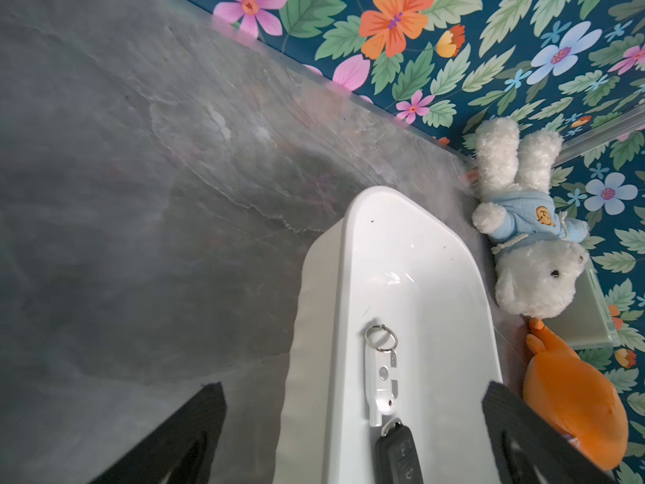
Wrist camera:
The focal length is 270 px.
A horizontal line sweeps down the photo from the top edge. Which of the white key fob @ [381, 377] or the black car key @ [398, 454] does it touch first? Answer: The white key fob.
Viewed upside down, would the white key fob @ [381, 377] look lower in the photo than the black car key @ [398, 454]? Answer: Yes.
